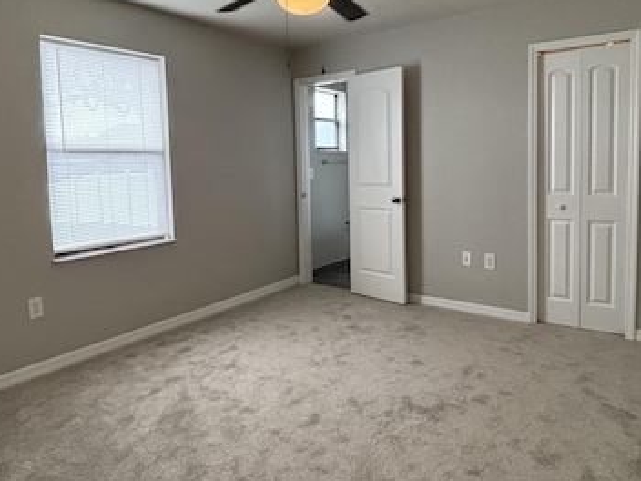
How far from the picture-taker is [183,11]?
11.3 feet

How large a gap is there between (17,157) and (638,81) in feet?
12.8

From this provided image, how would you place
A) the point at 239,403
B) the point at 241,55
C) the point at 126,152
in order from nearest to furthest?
the point at 239,403
the point at 126,152
the point at 241,55

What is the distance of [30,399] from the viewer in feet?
8.84

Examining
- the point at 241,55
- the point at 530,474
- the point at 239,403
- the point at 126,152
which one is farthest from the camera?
the point at 241,55

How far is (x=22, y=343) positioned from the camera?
9.54 ft

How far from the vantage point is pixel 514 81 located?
3.47 metres

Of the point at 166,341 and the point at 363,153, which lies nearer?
the point at 166,341

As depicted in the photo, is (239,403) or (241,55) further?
(241,55)

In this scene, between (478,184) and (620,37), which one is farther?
(478,184)

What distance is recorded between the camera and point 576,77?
3265 millimetres

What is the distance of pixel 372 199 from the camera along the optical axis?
434cm

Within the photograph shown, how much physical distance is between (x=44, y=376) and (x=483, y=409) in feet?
8.35

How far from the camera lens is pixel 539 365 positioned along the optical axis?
116 inches

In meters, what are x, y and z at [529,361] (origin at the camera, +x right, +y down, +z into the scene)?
(1.28, 0.72, 2.99)

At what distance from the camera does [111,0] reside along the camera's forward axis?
10.3 ft

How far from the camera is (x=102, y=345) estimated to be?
3316mm

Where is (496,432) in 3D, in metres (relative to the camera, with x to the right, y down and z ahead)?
(0.80, 0.86, 2.26)

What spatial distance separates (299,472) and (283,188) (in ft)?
10.1

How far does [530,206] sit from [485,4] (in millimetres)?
1560

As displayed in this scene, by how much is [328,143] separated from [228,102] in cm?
201

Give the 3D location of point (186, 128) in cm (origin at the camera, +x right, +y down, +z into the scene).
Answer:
(-108, -92, 374)

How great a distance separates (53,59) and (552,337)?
3.80 m
